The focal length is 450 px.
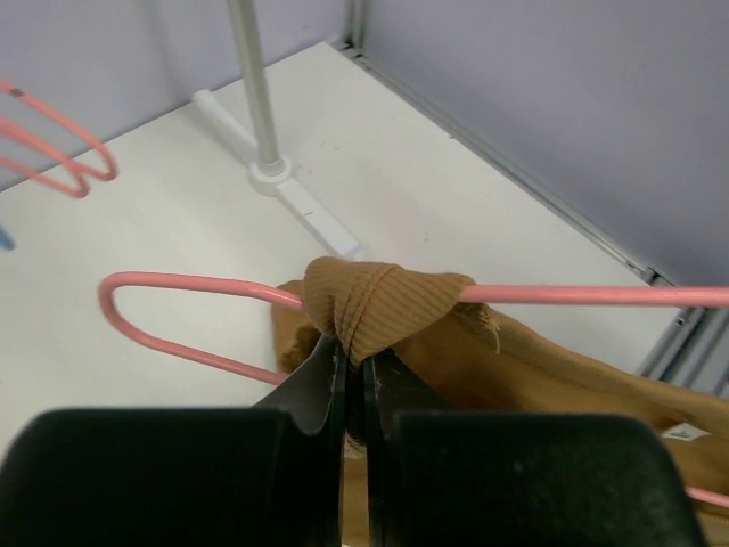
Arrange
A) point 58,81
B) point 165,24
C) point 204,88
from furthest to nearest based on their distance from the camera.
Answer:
point 204,88 > point 165,24 > point 58,81

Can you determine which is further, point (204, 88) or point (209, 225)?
point (204, 88)

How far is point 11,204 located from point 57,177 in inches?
2.45

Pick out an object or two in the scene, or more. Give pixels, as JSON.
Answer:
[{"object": "pink hanger", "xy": [592, 295]}]

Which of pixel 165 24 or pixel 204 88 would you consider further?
pixel 204 88

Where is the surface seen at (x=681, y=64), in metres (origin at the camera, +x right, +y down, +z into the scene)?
(0.348, -0.235, 0.485)

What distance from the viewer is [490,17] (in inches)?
24.19

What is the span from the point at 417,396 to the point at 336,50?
2.664 feet

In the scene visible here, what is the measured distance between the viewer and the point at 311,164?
636 millimetres

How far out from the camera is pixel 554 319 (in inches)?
21.68

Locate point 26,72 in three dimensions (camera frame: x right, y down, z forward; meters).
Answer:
(-0.384, -0.232, 0.497)

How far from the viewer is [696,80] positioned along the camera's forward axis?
48.3cm

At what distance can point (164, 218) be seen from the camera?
0.565 metres

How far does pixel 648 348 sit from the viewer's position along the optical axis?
545mm

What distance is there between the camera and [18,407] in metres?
0.435

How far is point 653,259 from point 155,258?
68.1 centimetres

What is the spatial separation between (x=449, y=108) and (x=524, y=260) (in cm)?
32.1

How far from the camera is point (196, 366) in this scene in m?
0.474
